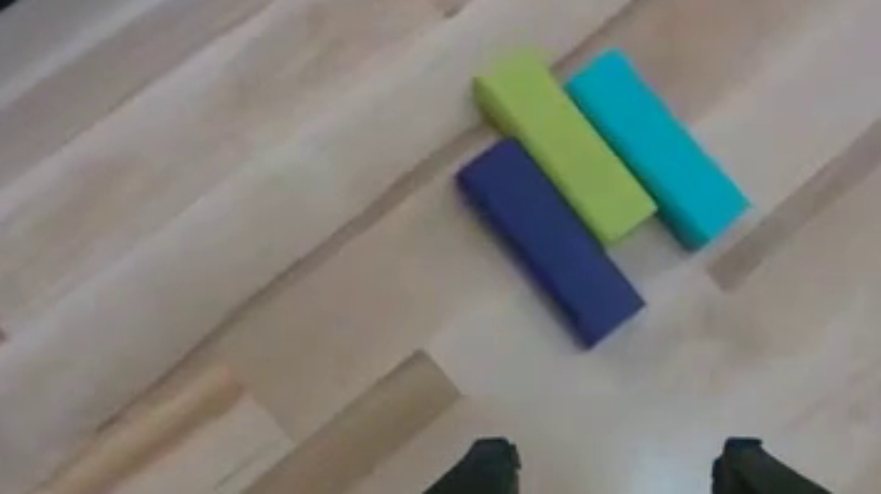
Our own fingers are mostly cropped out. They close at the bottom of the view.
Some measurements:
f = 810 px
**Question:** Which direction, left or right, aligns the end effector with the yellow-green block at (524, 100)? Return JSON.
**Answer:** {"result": "left"}

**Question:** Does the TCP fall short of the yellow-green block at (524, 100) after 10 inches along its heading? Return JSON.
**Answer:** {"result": false}

